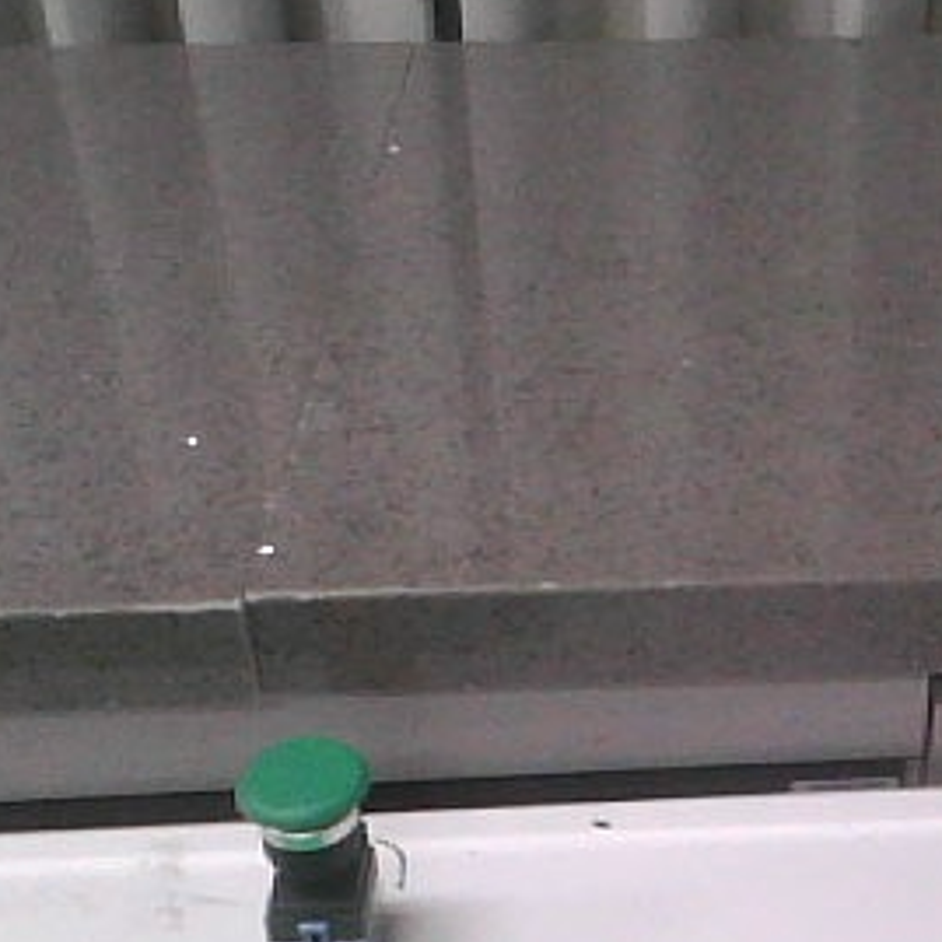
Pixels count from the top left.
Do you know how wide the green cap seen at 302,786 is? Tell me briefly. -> The estimated width of the green cap seen at 302,786 is 3.8 cm.
